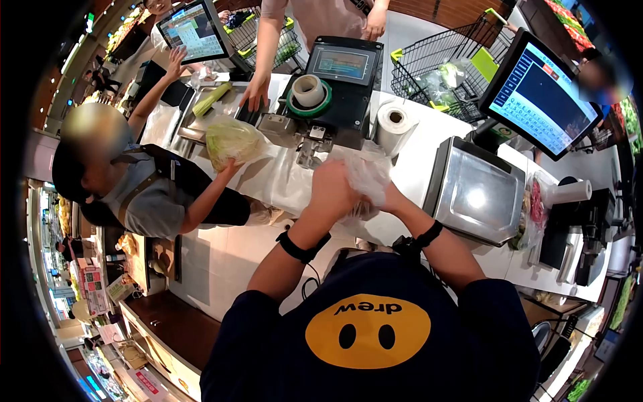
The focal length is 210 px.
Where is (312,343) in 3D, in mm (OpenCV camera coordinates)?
(-29, 182, 214)

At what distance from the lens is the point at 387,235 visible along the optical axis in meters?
0.765

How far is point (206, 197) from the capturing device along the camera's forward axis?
0.656 m

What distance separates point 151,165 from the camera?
1.538 ft

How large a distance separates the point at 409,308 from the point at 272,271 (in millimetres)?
247

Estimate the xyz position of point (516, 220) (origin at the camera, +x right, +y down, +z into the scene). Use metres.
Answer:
(0.654, 0.076, 0.522)

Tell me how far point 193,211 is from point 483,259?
114.3 cm

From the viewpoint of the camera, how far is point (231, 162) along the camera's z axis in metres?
0.647

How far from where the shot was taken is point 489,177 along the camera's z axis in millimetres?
565

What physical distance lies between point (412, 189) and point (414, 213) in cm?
41.9

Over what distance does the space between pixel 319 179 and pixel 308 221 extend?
73mm

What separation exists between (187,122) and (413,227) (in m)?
1.013

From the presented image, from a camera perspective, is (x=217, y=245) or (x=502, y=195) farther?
(x=217, y=245)

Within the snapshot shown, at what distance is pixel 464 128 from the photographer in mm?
717

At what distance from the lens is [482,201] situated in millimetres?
554

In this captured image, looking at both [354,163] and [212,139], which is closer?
[354,163]

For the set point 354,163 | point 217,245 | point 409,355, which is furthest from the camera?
point 217,245

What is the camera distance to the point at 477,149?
64.0 centimetres

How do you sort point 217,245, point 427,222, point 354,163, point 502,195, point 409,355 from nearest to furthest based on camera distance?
1. point 409,355
2. point 354,163
3. point 427,222
4. point 502,195
5. point 217,245

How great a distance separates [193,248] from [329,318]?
1.968 m

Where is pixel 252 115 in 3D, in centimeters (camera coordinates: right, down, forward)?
(-35.4, -36.1, 78.2)

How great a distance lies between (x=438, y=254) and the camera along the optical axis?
36.5cm

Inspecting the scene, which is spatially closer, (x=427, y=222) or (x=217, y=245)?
(x=427, y=222)
